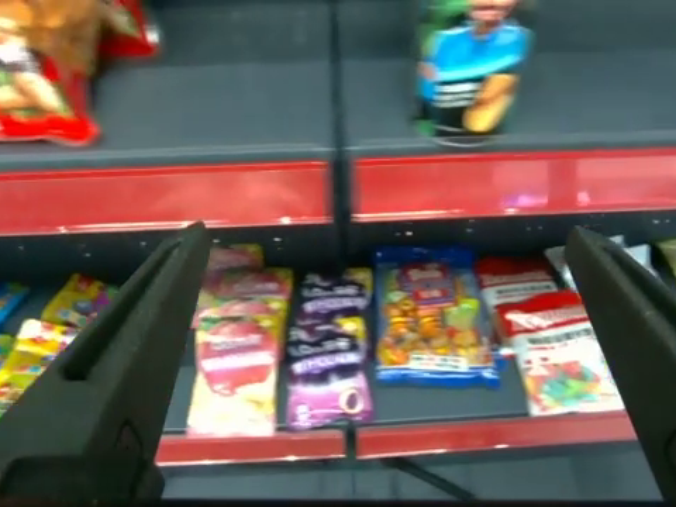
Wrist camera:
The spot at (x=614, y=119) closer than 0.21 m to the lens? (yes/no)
No.

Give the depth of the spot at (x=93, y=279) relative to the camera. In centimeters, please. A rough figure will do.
78 cm.

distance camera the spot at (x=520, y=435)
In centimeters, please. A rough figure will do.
60 cm.

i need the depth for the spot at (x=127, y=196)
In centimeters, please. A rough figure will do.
30 cm.

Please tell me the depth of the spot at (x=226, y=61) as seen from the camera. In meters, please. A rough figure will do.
0.40 m.

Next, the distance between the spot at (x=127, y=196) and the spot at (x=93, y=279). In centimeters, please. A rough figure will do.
56 cm.

